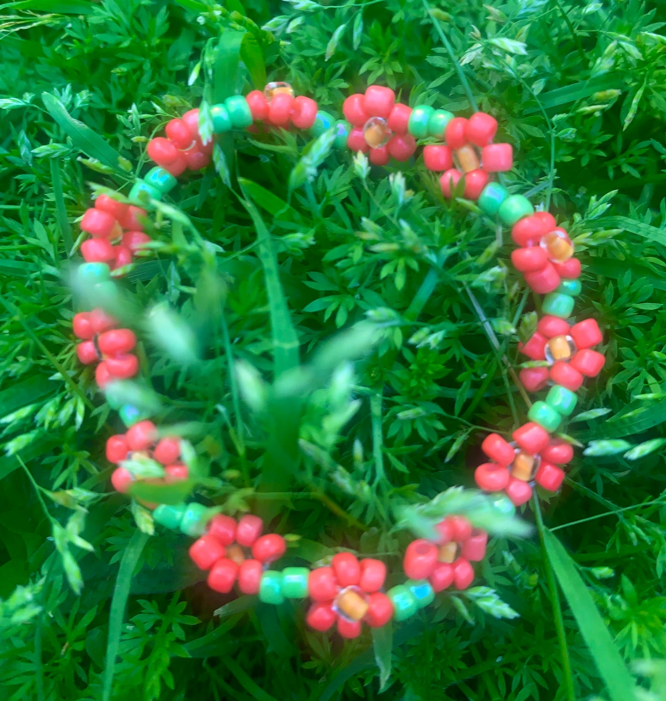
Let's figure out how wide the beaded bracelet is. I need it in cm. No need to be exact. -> around 7 centimeters
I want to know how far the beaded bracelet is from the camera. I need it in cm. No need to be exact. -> around 11 centimeters
